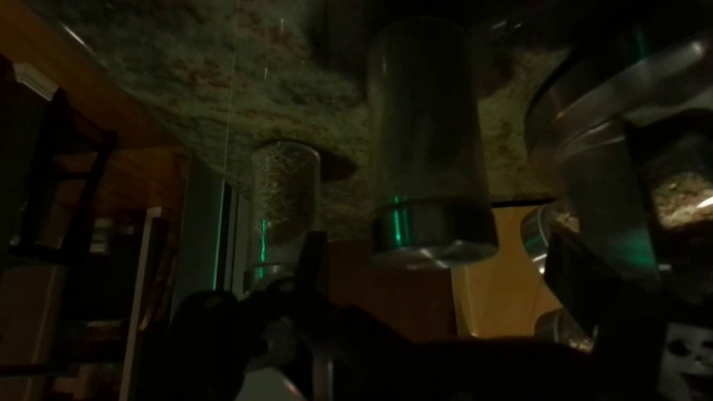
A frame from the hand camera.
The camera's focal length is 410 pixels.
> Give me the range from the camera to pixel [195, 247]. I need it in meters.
0.54 meters.
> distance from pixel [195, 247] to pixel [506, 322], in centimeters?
39 centimeters.
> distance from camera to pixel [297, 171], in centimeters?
25 centimeters.
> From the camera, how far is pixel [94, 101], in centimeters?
173 centimeters.
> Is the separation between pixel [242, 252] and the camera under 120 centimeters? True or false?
True.
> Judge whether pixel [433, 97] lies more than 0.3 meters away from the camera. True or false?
False.
